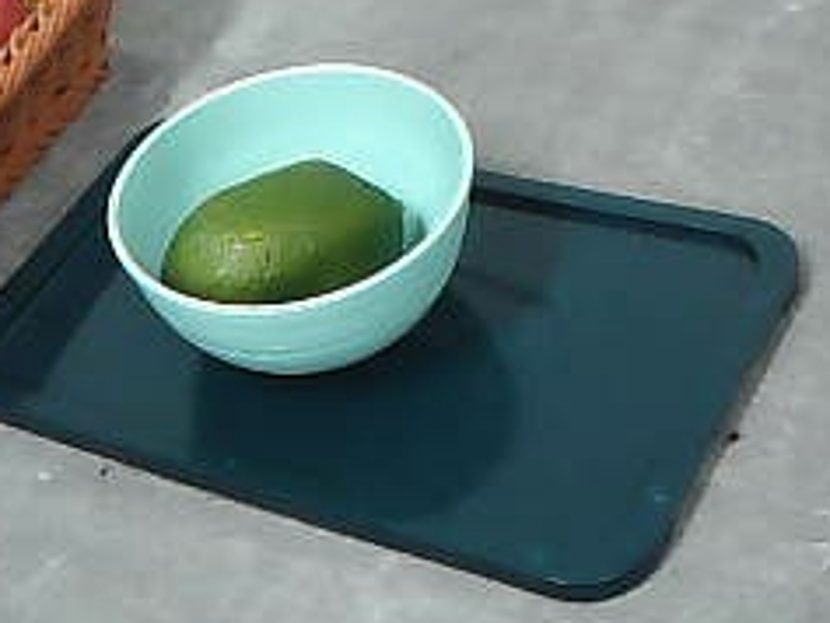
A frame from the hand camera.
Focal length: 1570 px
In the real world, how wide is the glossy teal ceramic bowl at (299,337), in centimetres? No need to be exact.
12 cm
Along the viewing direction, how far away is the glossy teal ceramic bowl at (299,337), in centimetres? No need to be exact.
49 cm
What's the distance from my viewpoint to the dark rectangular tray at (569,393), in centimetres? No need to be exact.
50 cm
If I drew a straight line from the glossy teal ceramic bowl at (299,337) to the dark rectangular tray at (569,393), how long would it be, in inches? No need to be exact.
3 in
